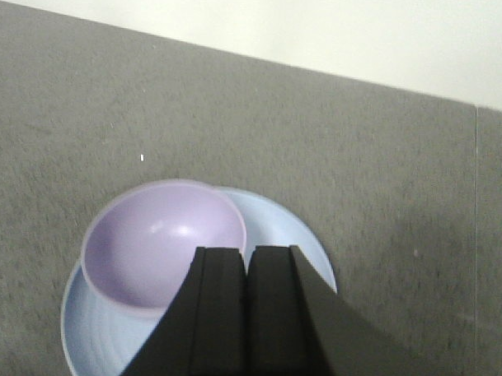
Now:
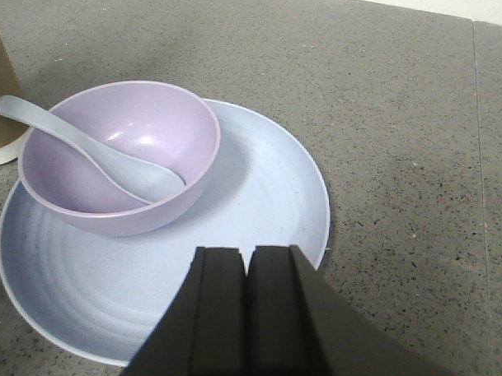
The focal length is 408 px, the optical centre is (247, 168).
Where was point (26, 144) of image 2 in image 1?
[87, 239]
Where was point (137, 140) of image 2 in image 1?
[173, 226]
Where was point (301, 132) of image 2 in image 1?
[315, 217]
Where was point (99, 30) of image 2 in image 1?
[141, 112]
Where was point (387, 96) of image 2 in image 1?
[393, 183]
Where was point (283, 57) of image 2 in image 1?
[301, 141]
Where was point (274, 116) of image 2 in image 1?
[292, 201]
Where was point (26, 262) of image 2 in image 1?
[83, 341]
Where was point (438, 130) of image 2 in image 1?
[438, 219]
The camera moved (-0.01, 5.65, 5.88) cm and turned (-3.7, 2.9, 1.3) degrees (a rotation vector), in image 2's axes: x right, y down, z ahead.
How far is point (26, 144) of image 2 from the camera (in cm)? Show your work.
Match in image 1: (87, 239)
Lens distortion: small
With the camera's turn undone = (87, 239) rotated by (3.7, -2.9, -1.3) degrees = (66, 217)
Parallax in y = 217 - 144 = 73 px
Pixels from centre = 217 - 168 = 49 px
Depth = (focal length · move down - pixels from centre · move ahead) / parallax = (408 · 5.65 - 49 · 5.88) / 73 = (2305.2 - 288.12) / 73 = 2017.08 / 73 = 27.6 cm
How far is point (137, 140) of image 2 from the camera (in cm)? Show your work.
Match in image 1: (173, 226)
Lens distortion: small
With the camera's turn undone = (173, 226) rotated by (3.7, -2.9, -1.3) degrees = (153, 202)
Parallax in y = 202 - 140 = 62 px
Pixels from centre = 202 - 168 = 34 px
Depth = (focal length · move down - pixels from centre · move ahead) / parallax = (408 · 5.65 - 34 · 5.88) / 62 = (2305.2 - 199.92) / 62 = 2105.28 / 62 = 34.0 cm
